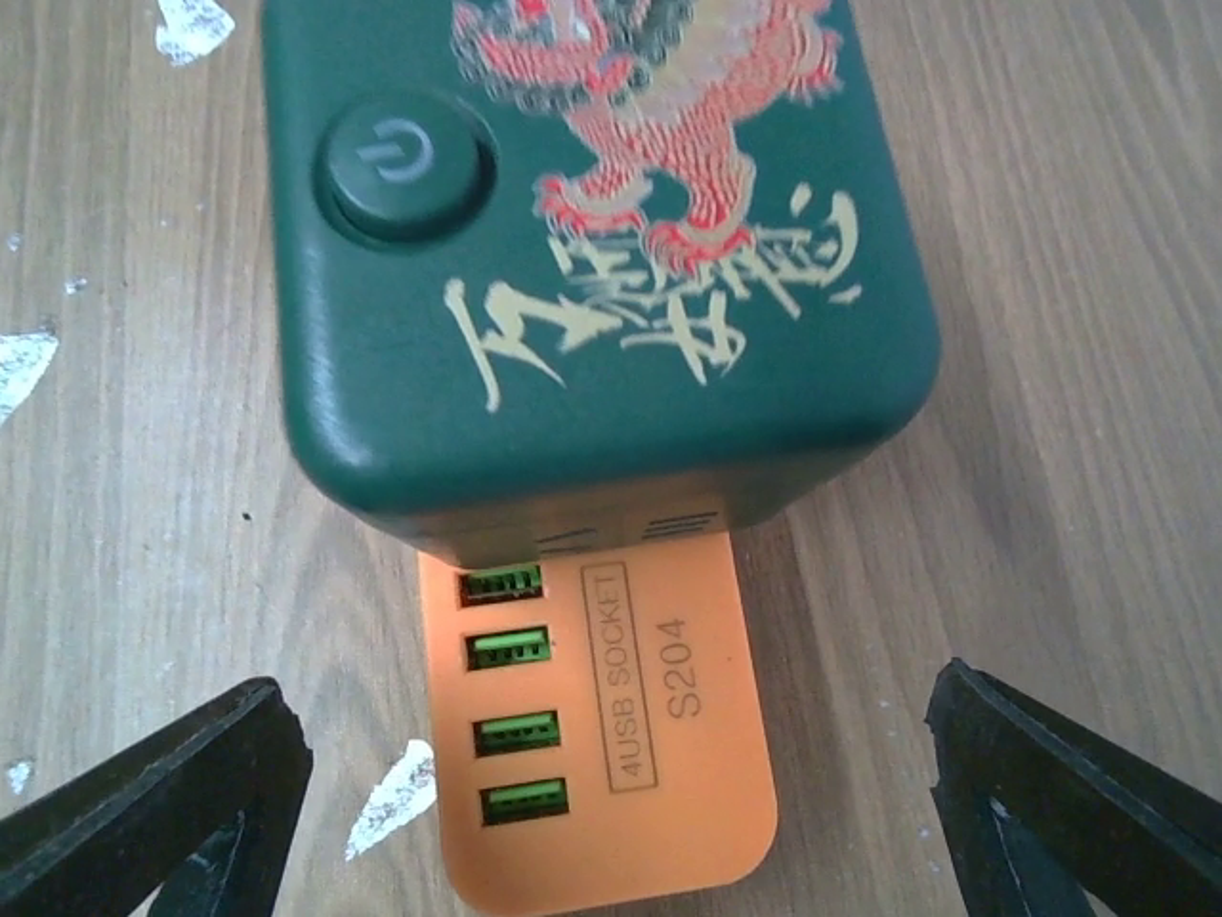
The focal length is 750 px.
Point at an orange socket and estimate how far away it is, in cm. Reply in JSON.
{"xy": [604, 768], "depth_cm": 10.7}
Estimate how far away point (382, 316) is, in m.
0.06
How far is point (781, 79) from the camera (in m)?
0.07
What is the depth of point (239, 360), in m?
0.16
